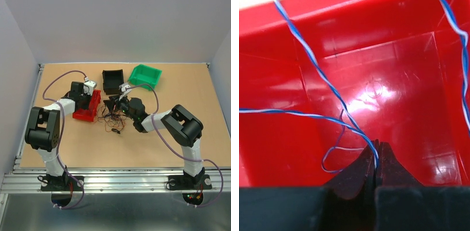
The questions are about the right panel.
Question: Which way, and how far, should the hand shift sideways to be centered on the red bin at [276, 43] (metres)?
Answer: left: 0.044 metres

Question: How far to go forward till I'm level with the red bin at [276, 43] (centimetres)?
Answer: 0.9 centimetres

